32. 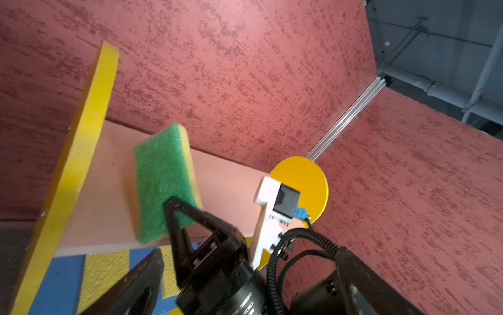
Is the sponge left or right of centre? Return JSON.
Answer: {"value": "left"}
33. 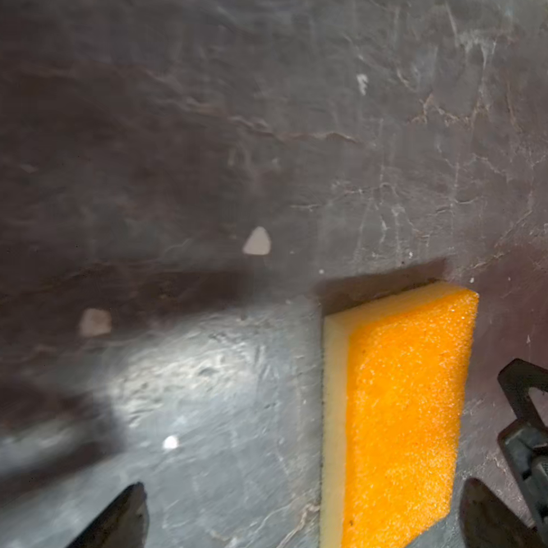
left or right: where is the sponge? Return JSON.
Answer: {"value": "right"}
